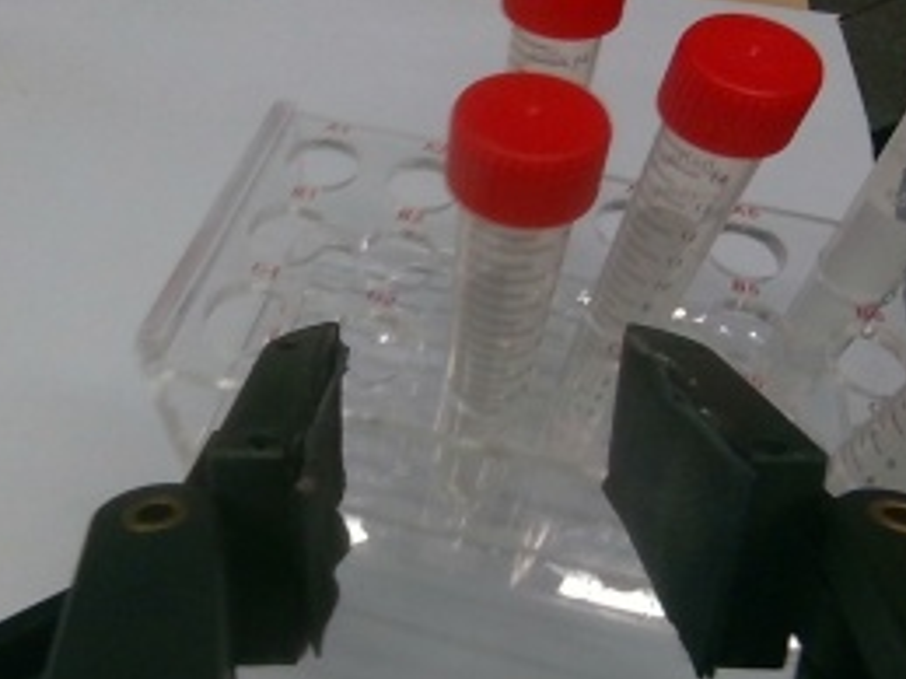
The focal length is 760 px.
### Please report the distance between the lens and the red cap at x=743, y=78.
The distance from the camera to the red cap at x=743, y=78 is 104 mm.

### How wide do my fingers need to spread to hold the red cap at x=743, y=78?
For the red cap at x=743, y=78, the width is 19 mm.

